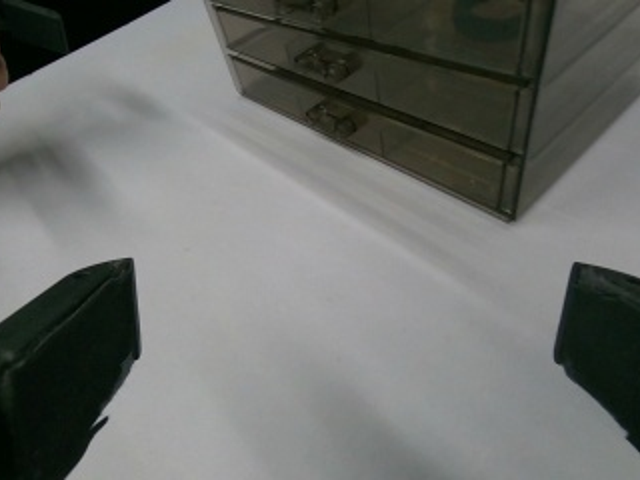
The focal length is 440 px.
Give the depth of the surface at x=243, y=29 relative to the camera.
a) 54 centimeters b) 28 centimeters
=> b
Camera-to-surface at x=453, y=333 range?
a) 18 centimeters b) 10 centimeters
=> a
how far is it the surface at x=299, y=251 to the surface at x=453, y=333
a) 9 centimeters b) 6 centimeters c) 4 centimeters
=> a
the depth at the surface at x=299, y=251?
a) 36 centimeters b) 57 centimeters c) 22 centimeters
=> c
Which is closer: the surface at x=463, y=339, the surface at x=615, y=201?
a) the surface at x=615, y=201 b) the surface at x=463, y=339
=> b
What is the distance between the camera and the surface at x=287, y=297?
a) 21 centimeters b) 12 centimeters c) 37 centimeters d) 65 centimeters
=> a
What's the z-distance of the surface at x=245, y=461 from the camera?
a) 16 centimeters b) 24 centimeters
=> a
